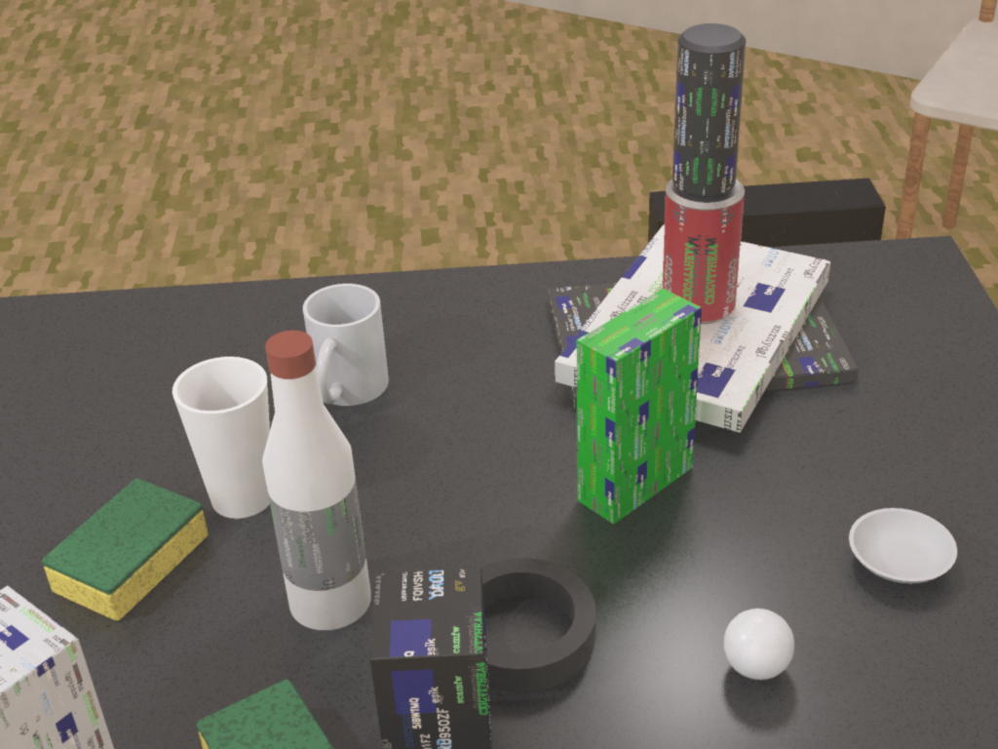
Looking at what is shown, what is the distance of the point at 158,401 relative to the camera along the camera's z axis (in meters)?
1.208

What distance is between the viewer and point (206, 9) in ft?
13.361

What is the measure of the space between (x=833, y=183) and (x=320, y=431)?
1.975m

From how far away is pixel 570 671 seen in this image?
935 millimetres

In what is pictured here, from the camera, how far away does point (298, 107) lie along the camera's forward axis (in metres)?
3.511

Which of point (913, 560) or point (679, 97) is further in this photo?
point (679, 97)

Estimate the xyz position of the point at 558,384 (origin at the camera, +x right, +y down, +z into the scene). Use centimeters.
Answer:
(5.3, 0.9, 120.4)

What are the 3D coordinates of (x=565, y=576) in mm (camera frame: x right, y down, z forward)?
(48, 145, 982)

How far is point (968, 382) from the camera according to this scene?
1.183m

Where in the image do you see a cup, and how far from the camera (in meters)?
(228, 431), 1.019 meters

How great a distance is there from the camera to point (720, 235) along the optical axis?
1.149 meters

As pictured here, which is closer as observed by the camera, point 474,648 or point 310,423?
point 474,648

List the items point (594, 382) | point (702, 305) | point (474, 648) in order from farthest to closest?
point (702, 305), point (594, 382), point (474, 648)

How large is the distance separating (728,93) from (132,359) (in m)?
0.588

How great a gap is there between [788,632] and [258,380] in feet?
1.433

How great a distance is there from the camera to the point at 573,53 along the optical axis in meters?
3.714

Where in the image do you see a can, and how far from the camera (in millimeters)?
[708, 109], 1086 millimeters

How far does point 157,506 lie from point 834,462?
21.13 inches

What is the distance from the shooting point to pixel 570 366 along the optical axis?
1.166 metres
